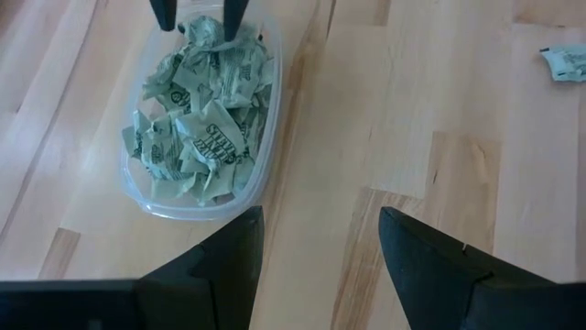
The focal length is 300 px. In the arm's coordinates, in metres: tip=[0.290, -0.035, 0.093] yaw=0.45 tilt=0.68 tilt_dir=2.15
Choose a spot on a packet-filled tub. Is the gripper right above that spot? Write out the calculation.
Packet-filled tub: pixel (184, 207)
Where the gripper would land: (326, 241)
Gap right in the picture ~ -0.086 m
Gap up in the picture ~ 0.018 m
Picture right, in the arm's axes = (cos(yaw), sin(yaw)) = (cos(0.45), sin(0.45)) = (0.900, 0.435)
Picture up, in the arm's axes = (-sin(yaw), cos(yaw)) = (-0.435, 0.900)
Move = gap right * picture right + gap up * picture up = -0.086 * (0.900, 0.435) + 0.018 * (-0.435, 0.900) = (-0.085, -0.021) m
New position = tip + move = (0.290, -0.035) + (-0.085, -0.021) = (0.205, -0.056) m
Distance to move = sqrt((-0.085)**2 + (-0.021)**2) = 0.088 m
Lined up (within 0.02 m)? 0.088 >= 0.02, so no
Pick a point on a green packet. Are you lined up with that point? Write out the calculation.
Green packet: pixel (564, 56)
Where the gripper would land: (326, 241)
Gap right in the picture ~ 0.163 m
Gap up in the picture ~ 0.117 m
Picture right, in the arm's axes = (cos(yaw), sin(yaw)) = (cos(0.45), sin(0.45)) = (0.900, 0.435)
Picture up, in the arm's axes = (-sin(yaw), cos(yaw)) = (-0.435, 0.900)
Move = gap right * picture right + gap up * picture up = 0.163 * (0.900, 0.435) + 0.117 * (-0.435, 0.900) = (0.096, 0.176) m
New position = tip + move = (0.290, -0.035) + (0.096, 0.176) = (0.386, 0.141) m
Distance to move = sqrt(0.096**2 + 0.176**2) = 0.200 m
Lined up (within 0.02 m)? 0.200 >= 0.02, so no
